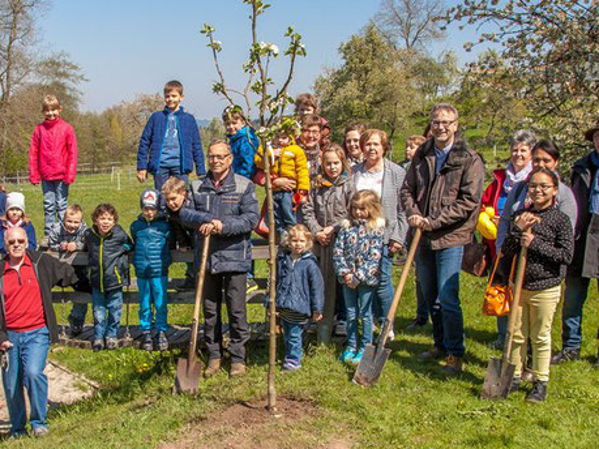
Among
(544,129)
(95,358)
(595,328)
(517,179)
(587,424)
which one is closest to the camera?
(587,424)

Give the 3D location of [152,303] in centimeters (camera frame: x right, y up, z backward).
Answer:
(-154, -83, -780)

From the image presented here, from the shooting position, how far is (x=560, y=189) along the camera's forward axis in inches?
261

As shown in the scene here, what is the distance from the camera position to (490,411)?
6.20 metres

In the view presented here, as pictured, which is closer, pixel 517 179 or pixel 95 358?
pixel 517 179

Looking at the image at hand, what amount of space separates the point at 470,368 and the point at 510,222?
151 cm

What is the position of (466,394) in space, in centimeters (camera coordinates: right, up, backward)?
(140, -145, -659)

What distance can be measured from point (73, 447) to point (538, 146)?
15.4 feet

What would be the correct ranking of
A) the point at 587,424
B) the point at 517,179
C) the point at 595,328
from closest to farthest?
the point at 587,424 → the point at 517,179 → the point at 595,328

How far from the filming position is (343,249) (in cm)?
726

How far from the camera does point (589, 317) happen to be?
919 centimetres

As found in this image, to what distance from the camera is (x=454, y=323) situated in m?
7.12

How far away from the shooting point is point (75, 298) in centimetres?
787

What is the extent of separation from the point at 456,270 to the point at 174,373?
303 centimetres

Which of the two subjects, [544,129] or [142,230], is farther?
[544,129]

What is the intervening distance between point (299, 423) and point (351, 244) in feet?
6.46

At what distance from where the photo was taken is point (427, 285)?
24.5 ft

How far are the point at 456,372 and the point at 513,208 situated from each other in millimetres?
1578

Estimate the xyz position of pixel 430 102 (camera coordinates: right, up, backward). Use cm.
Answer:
(860, 813, -5254)

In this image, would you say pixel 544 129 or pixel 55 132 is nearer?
pixel 55 132

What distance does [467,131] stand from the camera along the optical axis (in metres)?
50.1

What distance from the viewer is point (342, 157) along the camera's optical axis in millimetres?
7814

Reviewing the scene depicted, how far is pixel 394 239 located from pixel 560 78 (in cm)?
927
